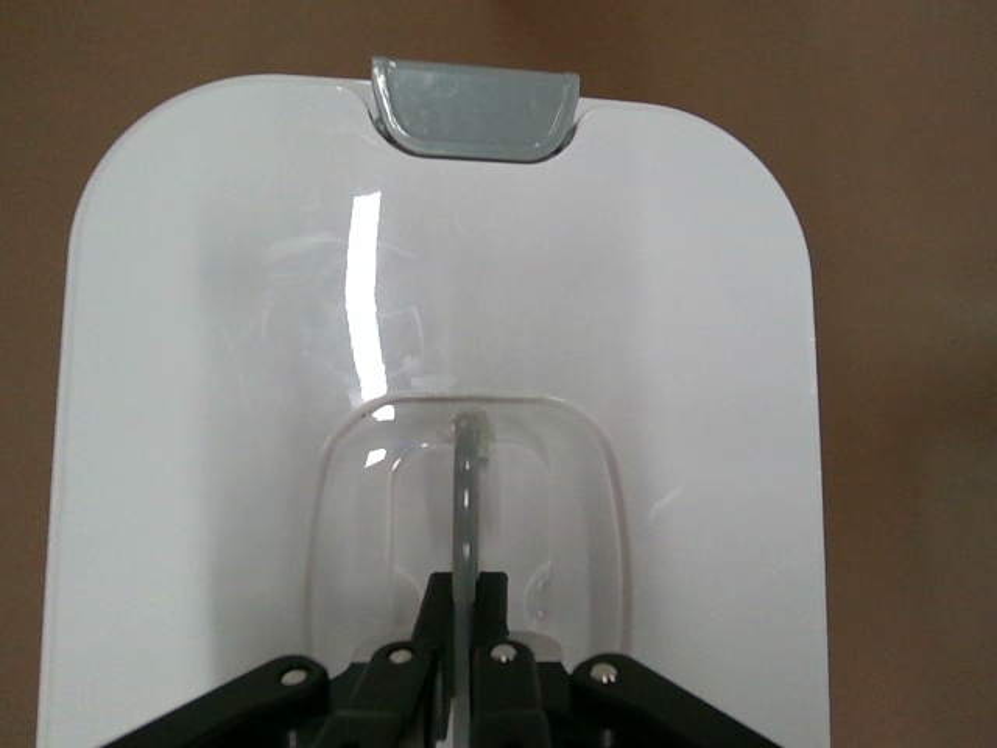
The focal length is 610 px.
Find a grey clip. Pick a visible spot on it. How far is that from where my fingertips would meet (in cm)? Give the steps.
Where the fingertips would meet: at (465, 609), depth ≈ 16.4 cm
Grey clip: at (441, 109), depth ≈ 18.6 cm
Forward = object depth − fingertip depth = 18.6 − 16.4 = 2.2 cm
Right of the fingertips ≈ -0.9 cm
Down from the fingertips ≈ -14.6 cm
Straight-line distance = √(forward² + right² + down²) = √(2.2² + (-0.9)² + (-14.6)²) = 14.8 cm
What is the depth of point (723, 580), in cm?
18.4
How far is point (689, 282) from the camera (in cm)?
19.6
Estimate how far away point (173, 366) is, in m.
0.170
